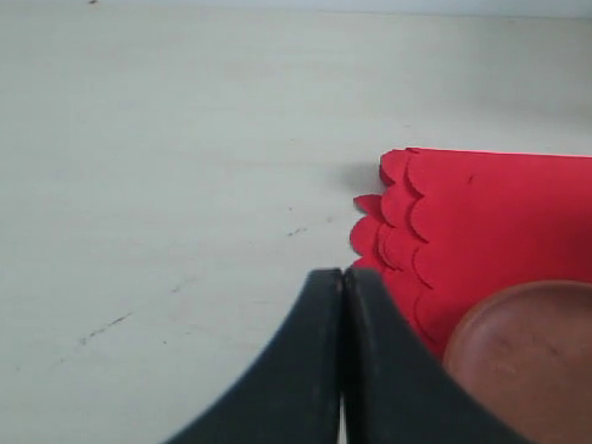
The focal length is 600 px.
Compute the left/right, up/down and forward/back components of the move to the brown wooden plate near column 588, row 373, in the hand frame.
right 0.116 meters, down 0.128 meters, forward 0.132 meters

